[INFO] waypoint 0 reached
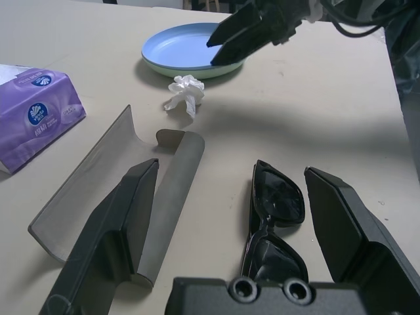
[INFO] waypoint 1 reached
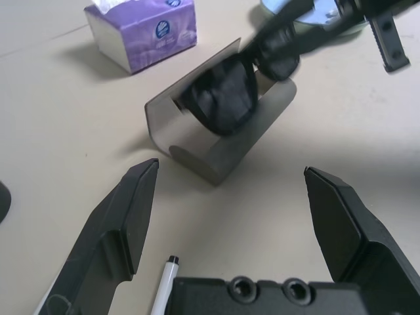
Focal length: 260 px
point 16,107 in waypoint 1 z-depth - 32 cm
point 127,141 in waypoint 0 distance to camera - 30 cm
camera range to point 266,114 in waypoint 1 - 28 cm
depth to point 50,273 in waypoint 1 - 20 cm
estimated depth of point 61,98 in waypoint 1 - 33 cm
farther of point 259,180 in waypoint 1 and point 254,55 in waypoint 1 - point 259,180 in waypoint 1
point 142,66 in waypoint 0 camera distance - 47 cm
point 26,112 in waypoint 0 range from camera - 28 cm
